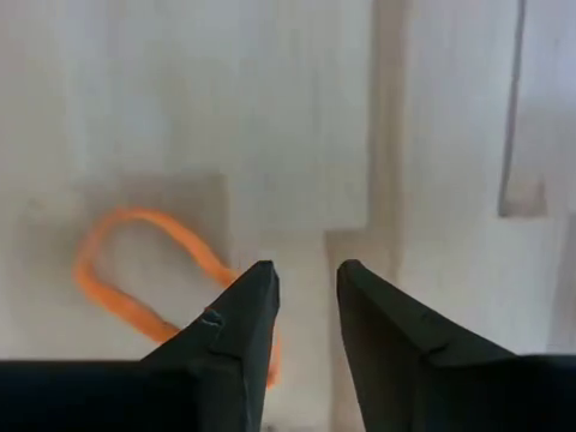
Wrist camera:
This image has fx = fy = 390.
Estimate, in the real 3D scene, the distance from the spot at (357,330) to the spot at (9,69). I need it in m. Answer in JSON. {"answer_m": 0.115}
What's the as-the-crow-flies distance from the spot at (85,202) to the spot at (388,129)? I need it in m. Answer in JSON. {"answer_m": 0.093}
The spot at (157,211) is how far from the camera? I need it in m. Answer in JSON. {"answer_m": 0.117}
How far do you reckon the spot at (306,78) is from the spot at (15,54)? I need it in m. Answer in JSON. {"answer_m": 0.081}
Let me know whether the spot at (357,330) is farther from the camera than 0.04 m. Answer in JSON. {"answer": true}
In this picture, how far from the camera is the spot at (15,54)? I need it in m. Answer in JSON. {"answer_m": 0.103}
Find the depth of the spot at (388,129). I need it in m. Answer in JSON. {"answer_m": 0.119}
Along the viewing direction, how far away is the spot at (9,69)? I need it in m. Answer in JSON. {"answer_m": 0.104}
